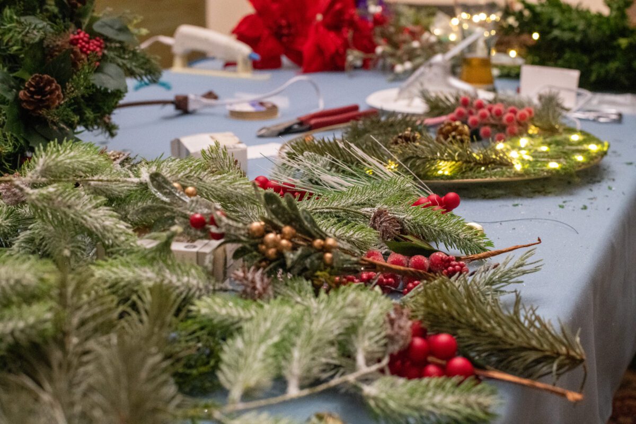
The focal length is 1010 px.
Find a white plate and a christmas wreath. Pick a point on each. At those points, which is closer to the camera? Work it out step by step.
White plate: pixel (395, 104), depth ~ 139.8 cm
Christmas wreath: pixel (457, 143), depth ~ 105.4 cm
Comparison: 105.4 < 139.8
Answer: christmas wreath
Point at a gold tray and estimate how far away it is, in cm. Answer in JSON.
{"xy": [446, 181], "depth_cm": 102.0}
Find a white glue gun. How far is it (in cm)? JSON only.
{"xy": [207, 46], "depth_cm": 163.5}
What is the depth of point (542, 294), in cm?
83.9
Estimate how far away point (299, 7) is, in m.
1.702
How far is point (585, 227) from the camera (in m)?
0.966
